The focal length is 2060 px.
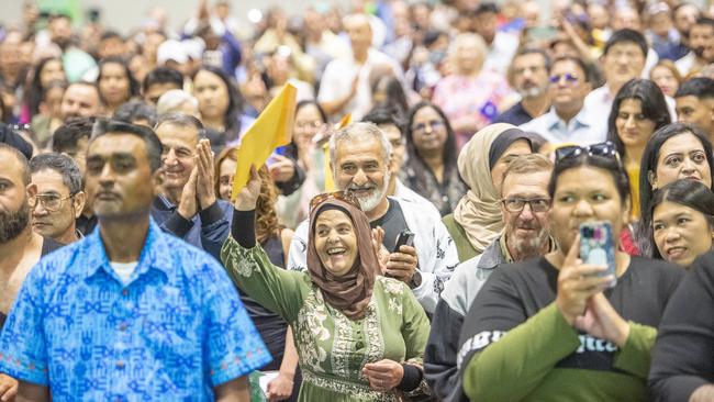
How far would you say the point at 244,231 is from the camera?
735 cm

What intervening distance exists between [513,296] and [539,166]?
54.0 inches

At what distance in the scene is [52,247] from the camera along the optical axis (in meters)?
7.69

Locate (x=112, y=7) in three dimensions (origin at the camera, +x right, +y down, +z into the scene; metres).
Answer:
(-3.60, -2.86, 30.28)

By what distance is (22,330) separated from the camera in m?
5.58

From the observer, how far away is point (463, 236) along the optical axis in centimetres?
931

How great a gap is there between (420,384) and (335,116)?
9432mm

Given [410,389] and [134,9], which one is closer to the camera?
[410,389]

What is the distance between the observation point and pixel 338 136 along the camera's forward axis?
9.35m

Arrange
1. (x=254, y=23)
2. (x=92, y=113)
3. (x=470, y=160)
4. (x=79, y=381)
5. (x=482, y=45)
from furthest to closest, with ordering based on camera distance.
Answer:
(x=254, y=23) > (x=482, y=45) > (x=92, y=113) > (x=470, y=160) > (x=79, y=381)

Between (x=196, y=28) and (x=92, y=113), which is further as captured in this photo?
(x=196, y=28)

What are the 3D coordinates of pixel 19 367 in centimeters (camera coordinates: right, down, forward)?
(-92, 45, 558)

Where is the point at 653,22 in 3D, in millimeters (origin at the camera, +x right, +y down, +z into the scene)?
(2768, -1669, 19220)

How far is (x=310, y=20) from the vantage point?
22508 mm

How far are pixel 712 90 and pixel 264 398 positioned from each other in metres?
4.48

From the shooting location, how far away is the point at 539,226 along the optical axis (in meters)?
6.92

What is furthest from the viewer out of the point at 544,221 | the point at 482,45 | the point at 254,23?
the point at 254,23

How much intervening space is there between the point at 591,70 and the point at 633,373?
9.22 m

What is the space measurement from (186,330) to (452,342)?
49.7 inches

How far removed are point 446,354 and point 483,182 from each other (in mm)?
2720

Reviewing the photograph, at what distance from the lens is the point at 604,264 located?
5285 mm

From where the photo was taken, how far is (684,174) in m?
8.90
